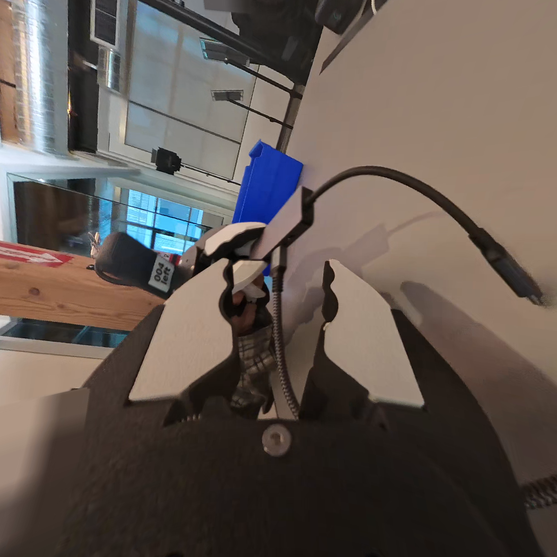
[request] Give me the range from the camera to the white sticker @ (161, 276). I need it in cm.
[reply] 28.3 centimeters from the camera.
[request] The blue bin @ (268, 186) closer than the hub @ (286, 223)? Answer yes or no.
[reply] no
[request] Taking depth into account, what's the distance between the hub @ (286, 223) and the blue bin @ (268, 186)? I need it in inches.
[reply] Best guess: 13.5 inches.
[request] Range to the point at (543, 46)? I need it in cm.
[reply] Depth: 13.2 centimeters.
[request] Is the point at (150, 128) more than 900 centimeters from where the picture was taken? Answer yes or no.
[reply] no
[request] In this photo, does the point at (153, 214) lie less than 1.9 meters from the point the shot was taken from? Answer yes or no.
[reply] no
